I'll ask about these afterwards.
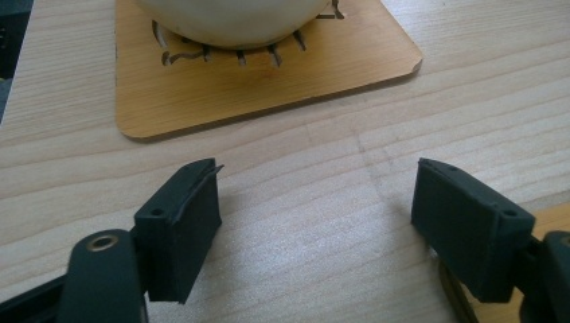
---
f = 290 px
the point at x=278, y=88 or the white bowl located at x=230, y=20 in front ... the white bowl located at x=230, y=20
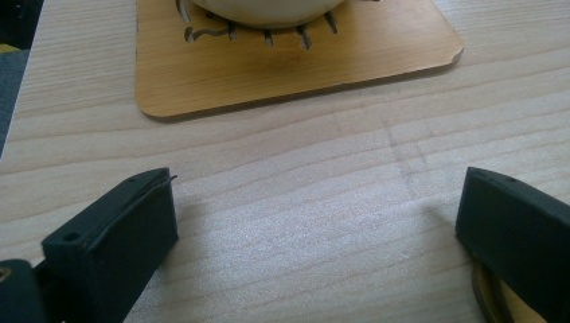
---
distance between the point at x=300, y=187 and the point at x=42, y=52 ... 13.4 centimetres
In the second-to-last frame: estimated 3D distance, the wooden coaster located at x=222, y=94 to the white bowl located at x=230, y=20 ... 3.3 centimetres
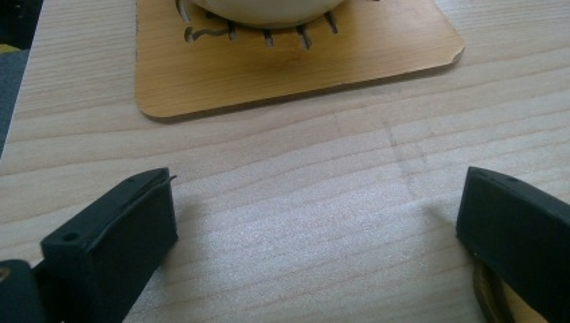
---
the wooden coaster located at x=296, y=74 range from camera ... 12.2 centimetres
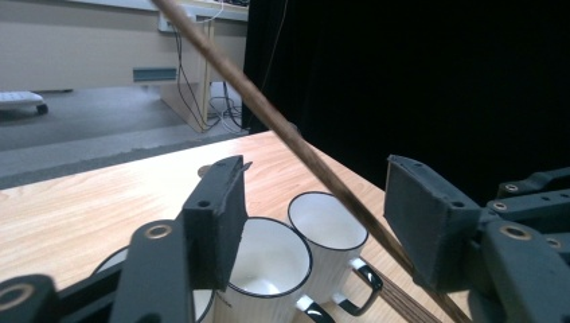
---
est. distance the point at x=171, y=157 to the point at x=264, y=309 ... 35.7 centimetres
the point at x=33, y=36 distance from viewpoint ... 108.2 centimetres
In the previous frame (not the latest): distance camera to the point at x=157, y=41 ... 13.2 centimetres
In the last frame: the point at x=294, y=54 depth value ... 149.1 centimetres
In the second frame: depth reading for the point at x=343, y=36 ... 13.2 centimetres
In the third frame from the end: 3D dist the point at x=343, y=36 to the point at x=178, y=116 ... 8.1 centimetres
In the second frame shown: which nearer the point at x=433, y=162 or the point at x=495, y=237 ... the point at x=495, y=237
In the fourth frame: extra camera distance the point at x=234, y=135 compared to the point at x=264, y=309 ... 162.8 centimetres
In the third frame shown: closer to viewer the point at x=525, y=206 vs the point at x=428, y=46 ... the point at x=525, y=206
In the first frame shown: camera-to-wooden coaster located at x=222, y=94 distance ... 12.9 centimetres
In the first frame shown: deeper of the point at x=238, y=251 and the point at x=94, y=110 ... the point at x=94, y=110
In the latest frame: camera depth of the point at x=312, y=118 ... 163.5 centimetres
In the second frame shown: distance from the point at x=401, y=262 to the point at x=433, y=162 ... 3.9 centimetres
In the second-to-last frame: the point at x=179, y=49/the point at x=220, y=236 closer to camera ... the point at x=220, y=236
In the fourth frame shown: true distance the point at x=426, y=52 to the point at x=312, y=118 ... 68.7 centimetres
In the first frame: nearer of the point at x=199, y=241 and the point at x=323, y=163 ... the point at x=199, y=241
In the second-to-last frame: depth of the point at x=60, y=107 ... 12.0 centimetres
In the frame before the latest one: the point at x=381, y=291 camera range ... 8.8 centimetres
